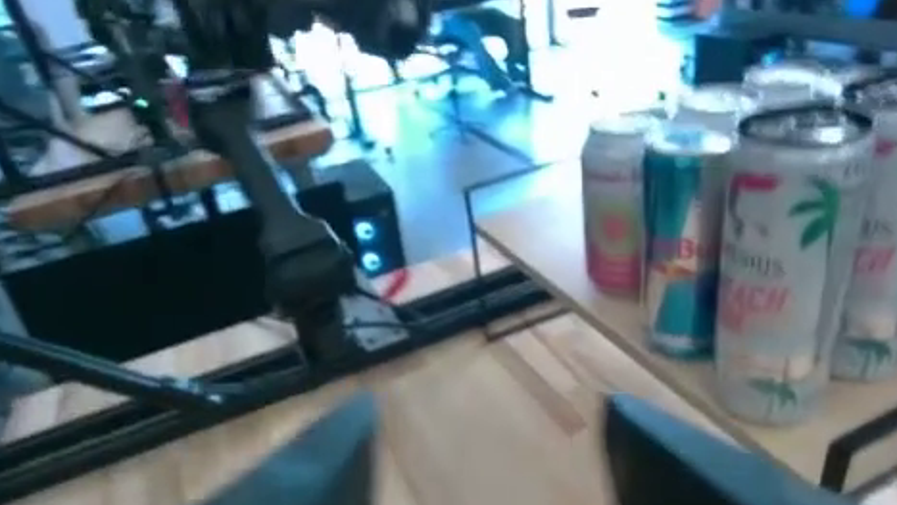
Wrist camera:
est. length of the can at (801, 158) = 15.7 centimetres
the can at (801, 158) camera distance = 25.6 centimetres
